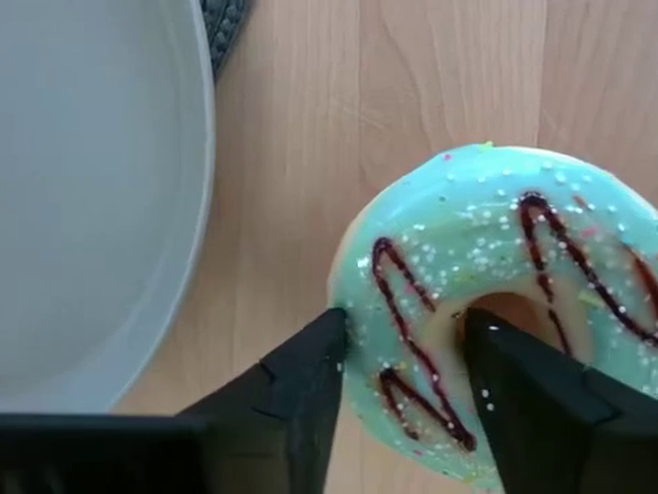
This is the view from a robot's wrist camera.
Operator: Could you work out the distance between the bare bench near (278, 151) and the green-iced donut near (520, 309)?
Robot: ~6.6 cm
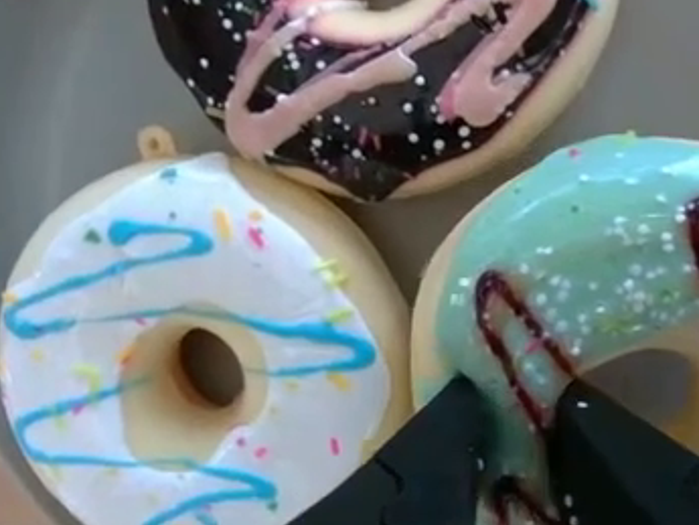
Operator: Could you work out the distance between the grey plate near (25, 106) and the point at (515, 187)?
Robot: ~10.1 cm
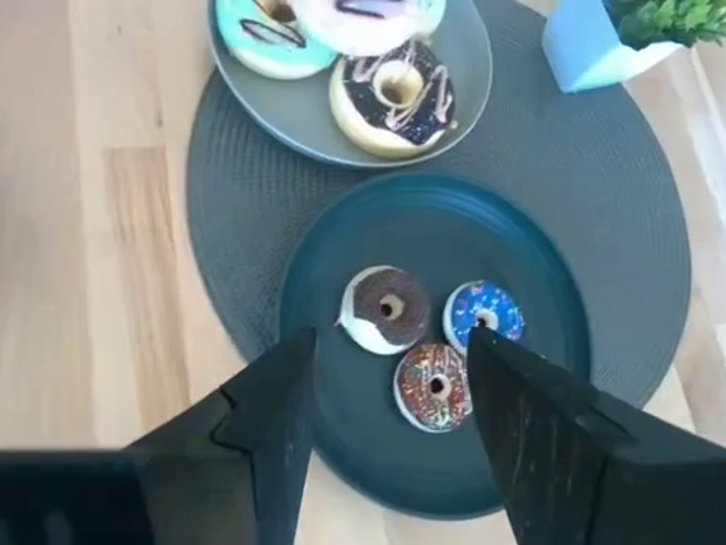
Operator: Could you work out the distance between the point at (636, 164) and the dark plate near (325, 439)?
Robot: ~31.6 cm
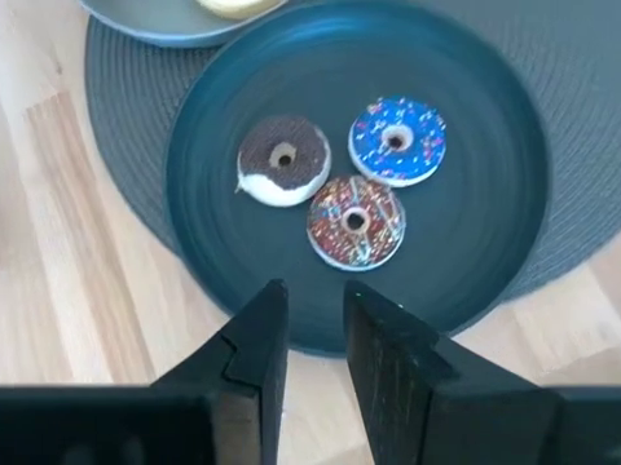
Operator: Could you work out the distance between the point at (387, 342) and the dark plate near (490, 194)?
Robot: ~16.9 cm
